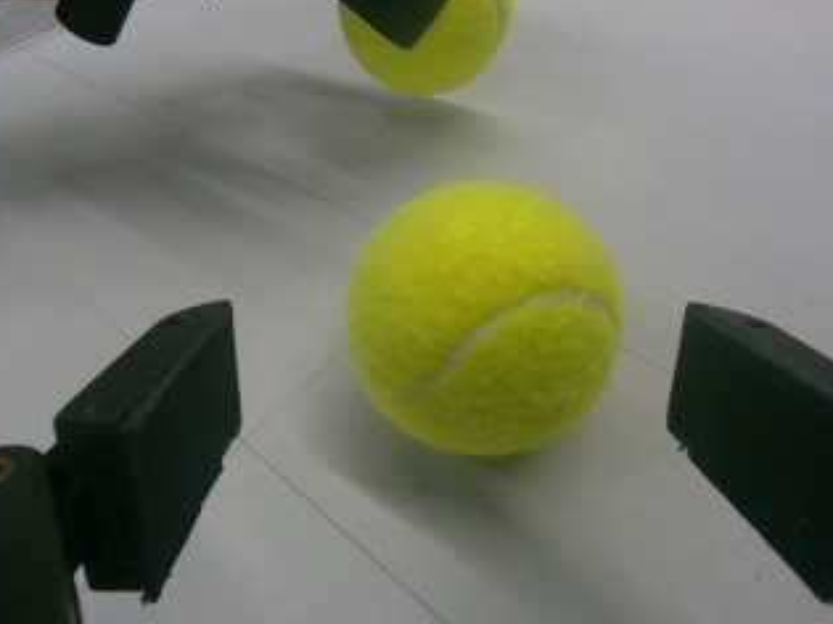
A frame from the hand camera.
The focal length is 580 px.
the tennis ball at <485, 313> width estimate (m): 0.06
the tennis ball at <485, 313> z distance from camera (m): 0.11
